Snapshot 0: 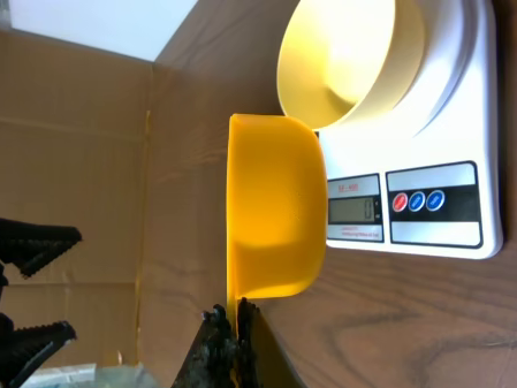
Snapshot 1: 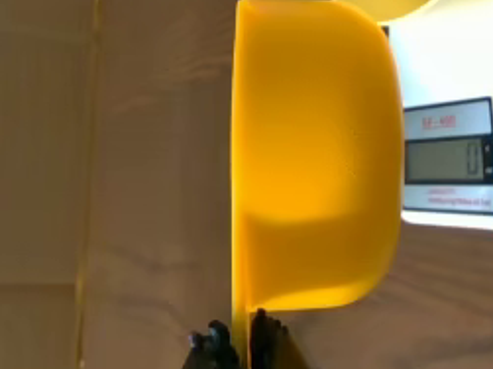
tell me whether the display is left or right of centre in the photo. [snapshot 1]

right

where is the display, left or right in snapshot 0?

right

